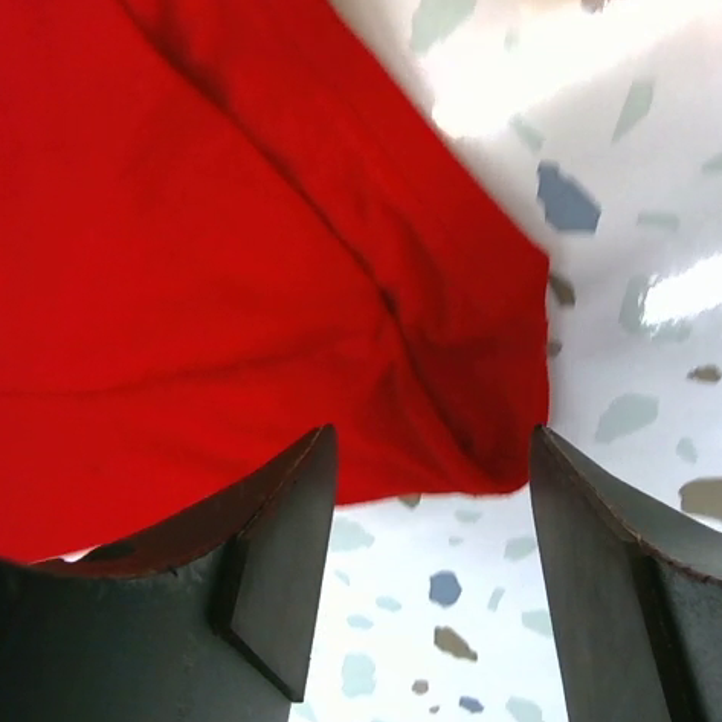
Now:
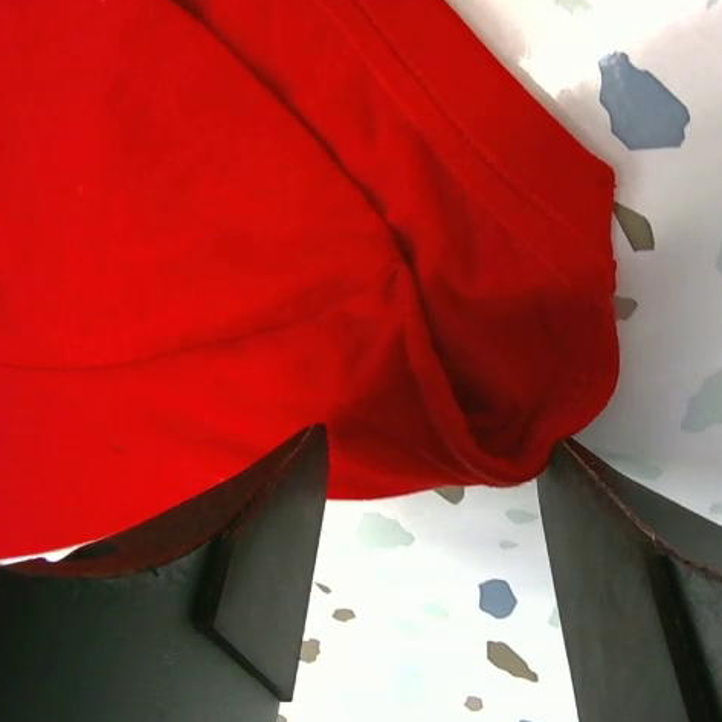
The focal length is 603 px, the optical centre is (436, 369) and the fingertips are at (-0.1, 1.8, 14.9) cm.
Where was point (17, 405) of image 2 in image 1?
out of view
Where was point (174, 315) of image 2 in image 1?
[173, 346]
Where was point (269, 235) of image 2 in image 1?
[269, 282]
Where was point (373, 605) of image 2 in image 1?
[335, 598]
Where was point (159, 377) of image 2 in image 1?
[151, 401]
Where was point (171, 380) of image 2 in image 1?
[163, 403]
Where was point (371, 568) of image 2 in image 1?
[334, 567]
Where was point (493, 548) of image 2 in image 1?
[443, 544]
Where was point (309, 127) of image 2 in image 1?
[309, 198]
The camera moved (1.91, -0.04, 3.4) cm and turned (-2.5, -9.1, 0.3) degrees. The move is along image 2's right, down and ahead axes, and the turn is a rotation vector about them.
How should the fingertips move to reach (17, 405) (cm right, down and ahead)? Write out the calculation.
In image 1: out of view, so can't triangulate
Depth: about 20.4 cm
Right of the camera: about -14.4 cm
Down from the camera: about 1.2 cm
From the fingertips = (right, down, depth) - fingertips = (-14.4, 1.2, 20.4) - (-0.1, 1.8, 14.9) = (-14.3, -0.6, 5.5) cm
Between the fingers? no
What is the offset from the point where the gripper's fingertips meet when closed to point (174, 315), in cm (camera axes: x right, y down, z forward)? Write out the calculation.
In image 1: (173, 346)
Lens distortion: small
Corrected for the turn = (173, 346) rotated by (2.5, 9.1, -0.3) degrees = (280, 323)
Parallax in x = 280 - 174 = 106 px
Pixels from centre = 280 - 436 = -156 px
Depth = (focal length * move right - pixels from centre * move ahead) / parallax = (603 * 1.91 - (-156) * 3.4) / 106 = (1151.73 - (-530.4)) / 106 = 1682.13 / 106 = 15.9 cm
Right of the camera = (x - centre x) * depth / focal length = (174 - 436) * 15.9 / 603 = -6.9 cm
Down from the camera = (y - centre y) * depth / focal length = (315 - 369) * 15.9 / 603 = -1.4 cm
From the fingertips = (right, down, depth) - fingertips = (-6.9, -1.4, 15.9) - (-0.1, 1.8, 14.9) = (-6.8, -3.2, 1.0) cm
Between the fingers? no
